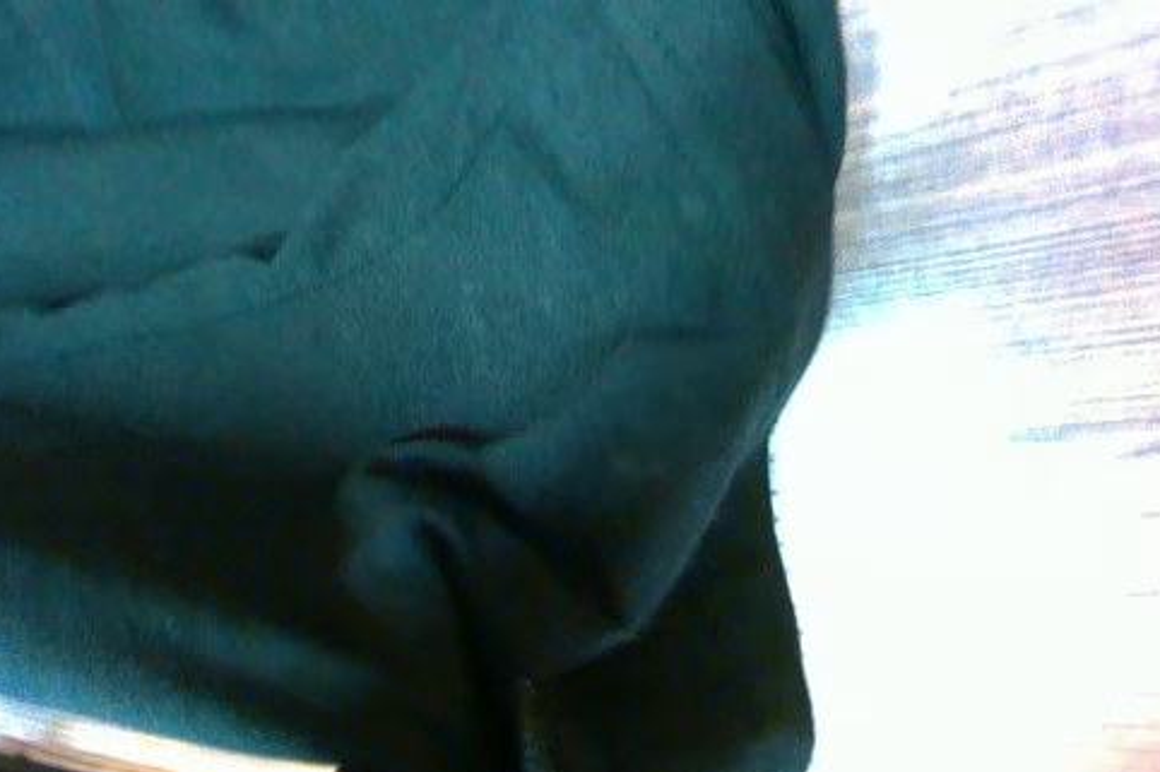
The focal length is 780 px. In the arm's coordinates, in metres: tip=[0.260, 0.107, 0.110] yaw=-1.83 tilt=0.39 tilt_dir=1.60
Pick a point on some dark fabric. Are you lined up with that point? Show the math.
Dark fabric: pixel (270, 323)
Spot straight below the gripper: (639, 389)
Error right in the image ≈ -0.093 m
Error up in the image ≈ 0.001 m
Image right, in the arm's axes = (cos(yaw), sin(yaw)) = (cos(-1.83), sin(-1.83)) = (-0.256, -0.967)
Image up, in the arm's axes = (-sin(yaw), cos(yaw)) = (0.967, -0.256)
Move = error right * image right + error up * image up = -0.093 * (-0.256, -0.967) + 0.001 * (0.967, -0.256) = (0.025, 0.090) m
Goal = tip + move = (0.260, 0.107) + (0.025, 0.090) = (0.285, 0.197) m
Distance to move = sqrt(0.025^2 + 0.090^2) = 0.093 m
Lined up (within 0.02 m)? 0.093 >= 0.02, so no
